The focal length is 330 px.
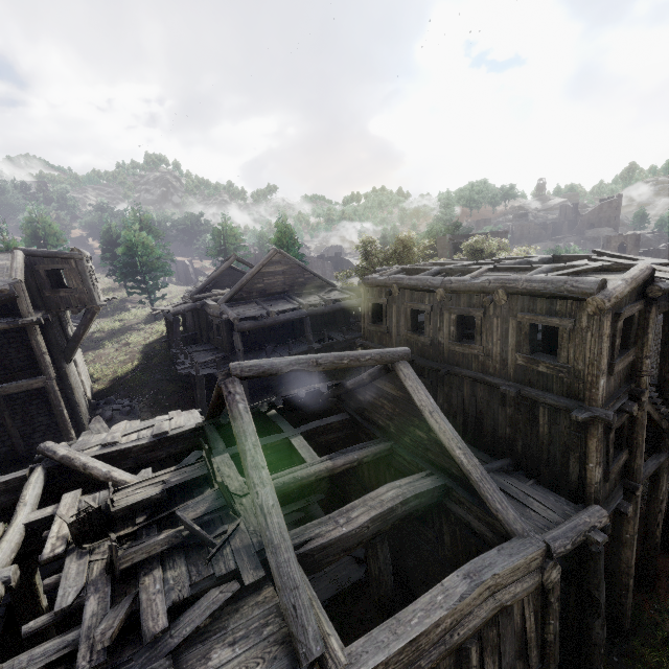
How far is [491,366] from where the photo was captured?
995 cm

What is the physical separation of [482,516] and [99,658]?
7143 millimetres

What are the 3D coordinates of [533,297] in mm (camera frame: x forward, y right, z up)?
(8570, 5102, 951)

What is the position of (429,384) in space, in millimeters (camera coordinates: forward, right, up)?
(12188, 3447, -1809)

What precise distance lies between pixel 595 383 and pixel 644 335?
2246 mm

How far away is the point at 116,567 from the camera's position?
5.82 metres

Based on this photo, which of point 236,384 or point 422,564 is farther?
point 422,564

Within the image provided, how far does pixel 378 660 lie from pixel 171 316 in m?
23.0

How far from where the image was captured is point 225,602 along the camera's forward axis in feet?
18.1

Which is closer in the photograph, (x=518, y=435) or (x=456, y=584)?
(x=456, y=584)

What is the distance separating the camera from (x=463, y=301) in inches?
412

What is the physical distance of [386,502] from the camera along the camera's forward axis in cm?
761

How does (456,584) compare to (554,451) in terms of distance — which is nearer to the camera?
(456,584)

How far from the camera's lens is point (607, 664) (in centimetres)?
943

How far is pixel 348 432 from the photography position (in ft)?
38.7

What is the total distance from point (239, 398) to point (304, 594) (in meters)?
3.79

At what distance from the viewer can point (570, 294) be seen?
7773 millimetres

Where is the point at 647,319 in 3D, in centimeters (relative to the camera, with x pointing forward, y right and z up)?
(834, 781, 38)

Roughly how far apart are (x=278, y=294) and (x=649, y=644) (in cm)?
2185

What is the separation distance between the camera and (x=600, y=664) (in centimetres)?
843

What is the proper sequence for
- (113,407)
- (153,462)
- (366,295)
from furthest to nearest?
1. (113,407)
2. (366,295)
3. (153,462)

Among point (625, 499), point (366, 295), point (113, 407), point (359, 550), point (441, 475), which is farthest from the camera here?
point (113, 407)

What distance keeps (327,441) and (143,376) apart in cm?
1752
